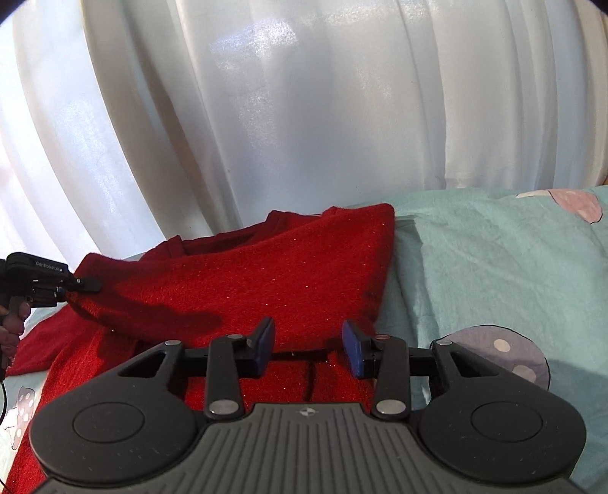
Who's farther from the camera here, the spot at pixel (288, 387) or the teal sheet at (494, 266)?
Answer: The teal sheet at (494, 266) is more distant.
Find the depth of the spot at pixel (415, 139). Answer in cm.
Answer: The camera is 35.6 cm from the spot at pixel (415, 139).
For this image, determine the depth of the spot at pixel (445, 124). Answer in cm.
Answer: It's about 33.4 cm away.
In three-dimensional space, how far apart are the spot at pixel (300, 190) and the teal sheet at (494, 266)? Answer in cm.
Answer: Roughly 29.7 cm.
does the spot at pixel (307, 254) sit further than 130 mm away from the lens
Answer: yes
